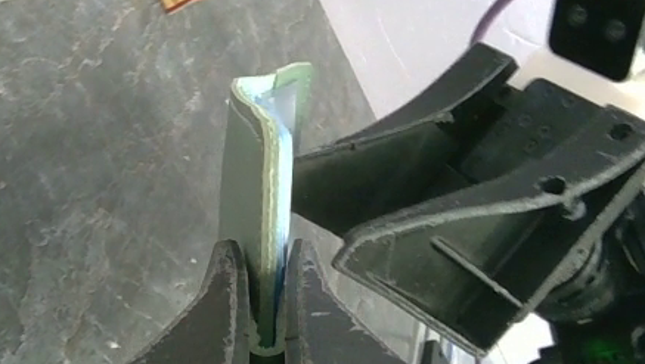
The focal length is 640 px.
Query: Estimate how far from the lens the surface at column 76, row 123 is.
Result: 268mm
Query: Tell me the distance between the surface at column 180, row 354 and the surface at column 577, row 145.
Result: 184mm
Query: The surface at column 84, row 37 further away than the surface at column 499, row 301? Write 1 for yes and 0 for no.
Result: 1
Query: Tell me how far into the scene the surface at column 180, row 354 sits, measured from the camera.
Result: 83mm
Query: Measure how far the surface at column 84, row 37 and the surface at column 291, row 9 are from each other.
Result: 287mm
